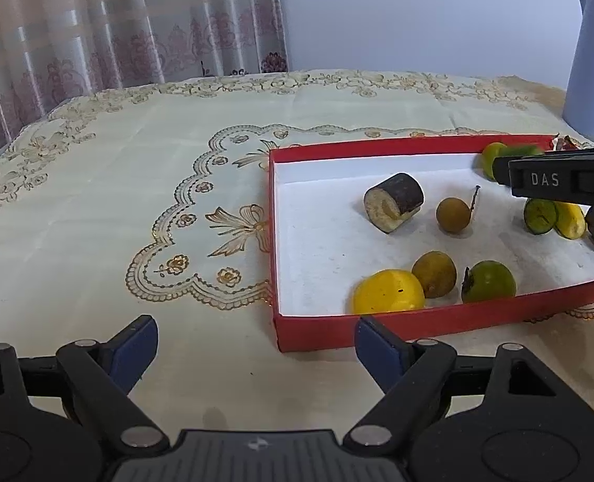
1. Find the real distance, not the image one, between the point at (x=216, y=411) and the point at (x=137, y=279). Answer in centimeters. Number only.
12.9
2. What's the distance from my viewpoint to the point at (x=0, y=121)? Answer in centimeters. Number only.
61.2
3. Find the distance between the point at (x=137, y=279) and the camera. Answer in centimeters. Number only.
27.6
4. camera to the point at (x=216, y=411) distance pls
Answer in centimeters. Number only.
19.4
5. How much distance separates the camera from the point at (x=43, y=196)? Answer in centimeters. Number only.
37.9
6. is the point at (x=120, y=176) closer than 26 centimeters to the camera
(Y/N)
N
